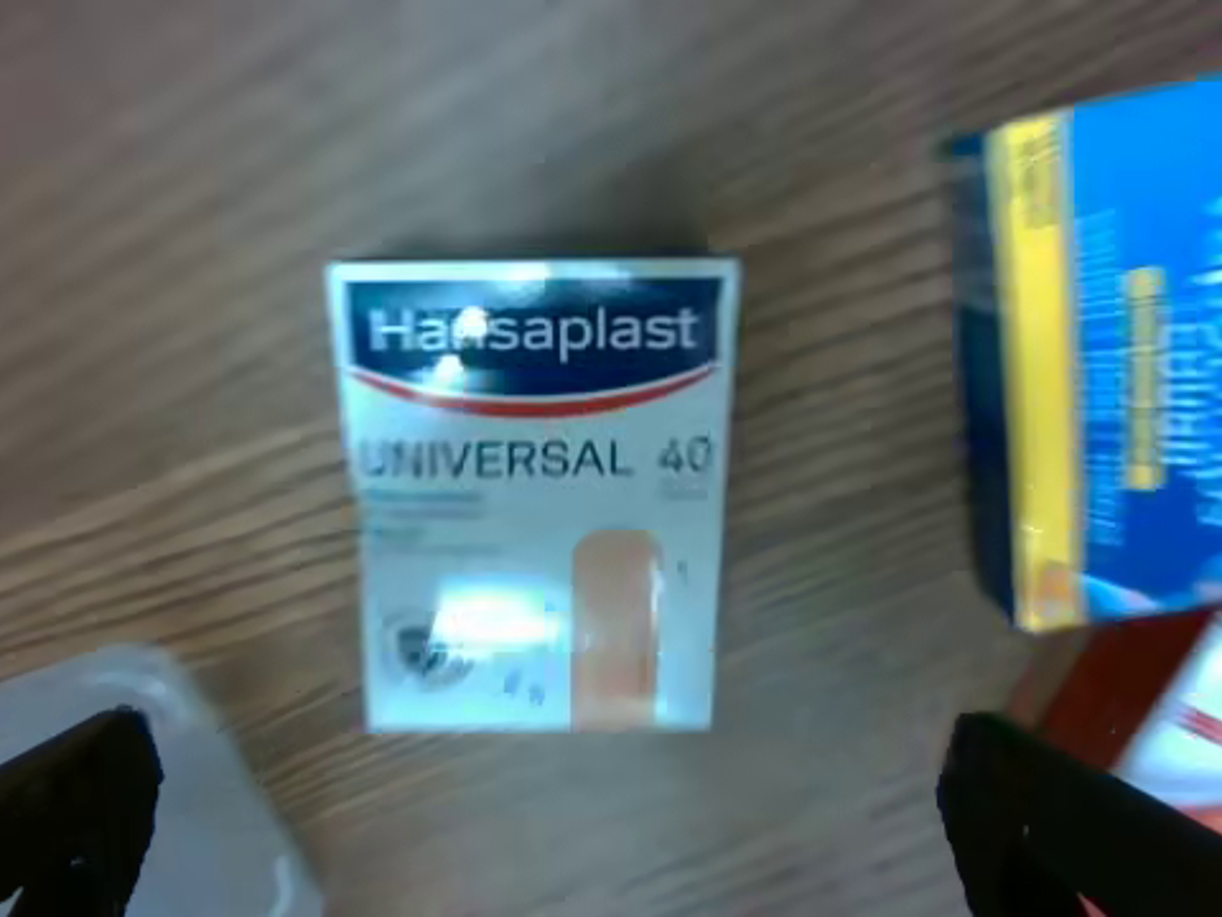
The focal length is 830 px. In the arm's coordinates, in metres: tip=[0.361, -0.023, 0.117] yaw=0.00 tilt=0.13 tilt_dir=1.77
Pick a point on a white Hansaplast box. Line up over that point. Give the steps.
White Hansaplast box: at (535, 370)
Going straight down, the gripper lands at: (548, 508)
Error right in the picture ≈ -0.003 m
Error up in the picture ≈ 0.029 m
Picture right, in the arm's axes = (cos(yaw), sin(yaw)) = (cos(0.00), sin(0.00)) = (1.000, 0.000)
Picture up, in the arm's axes = (-sin(yaw), cos(yaw)) = (0.000, 1.000)
Move = error right * picture right + error up * picture up = -0.003 * (1.000, 0.000) + 0.029 * (0.000, 1.000) = (-0.003, 0.029) m
Goal = tip + move = (0.361, -0.023) + (-0.003, 0.029) = (0.358, 0.006) m
Length of the move = sqrt((-0.003)^2 + 0.029^2) = 0.029 m
Lined up before moving (within 0.02 m)? 0.029 >= 0.02, so no
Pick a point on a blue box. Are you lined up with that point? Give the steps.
Blue box: at (1159, 205)
Going straight down, the gripper lands at: (548, 508)
Error right in the picture ≈ 0.116 m
Error up in the picture ≈ 0.061 m
Picture right, in the arm's axes = (cos(yaw), sin(yaw)) = (cos(0.00), sin(0.00)) = (1.000, 0.000)
Picture up, in the arm's axes = (-sin(yaw), cos(yaw)) = (0.000, 1.000)
Move = error right * picture right + error up * picture up = 0.116 * (1.000, 0.000) + 0.061 * (0.000, 1.000) = (0.116, 0.061) m
Goal = tip + move = (0.361, -0.023) + (0.116, 0.061) = (0.477, 0.038) m
Length of the move = sqrt(0.116^2 + 0.061^2) = 0.131 m
Lined up (within 0.02 m)? 0.131 >= 0.02, so no
